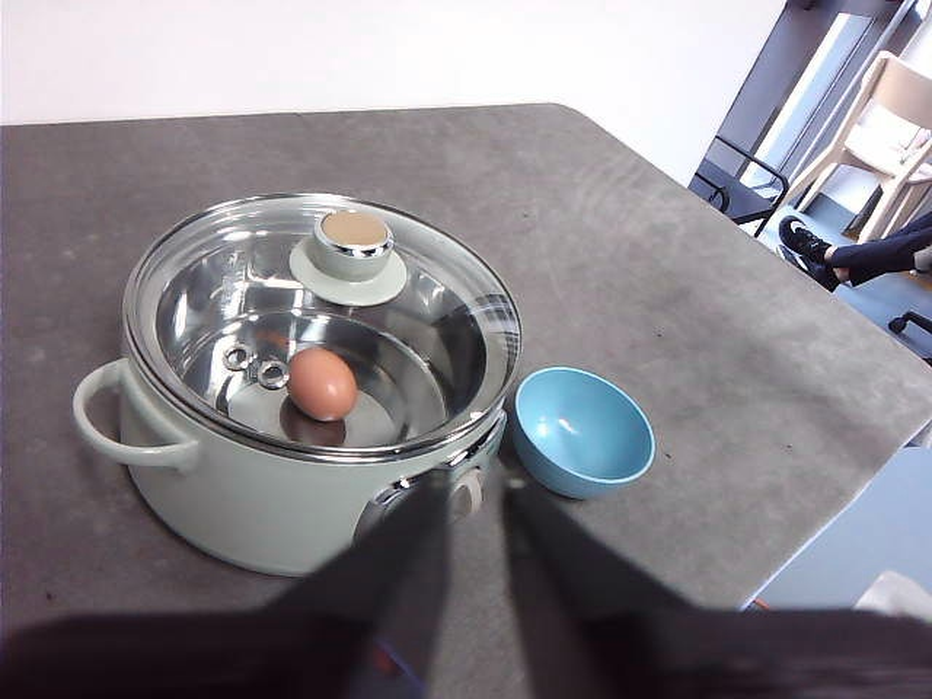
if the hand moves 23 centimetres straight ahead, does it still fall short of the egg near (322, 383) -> Yes
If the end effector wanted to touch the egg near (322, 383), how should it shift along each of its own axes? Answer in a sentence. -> Measured from the fingertips in the gripper's own frame, the egg near (322, 383) lies 0.103 metres to the left, 0.103 metres down and 0.290 metres forward.
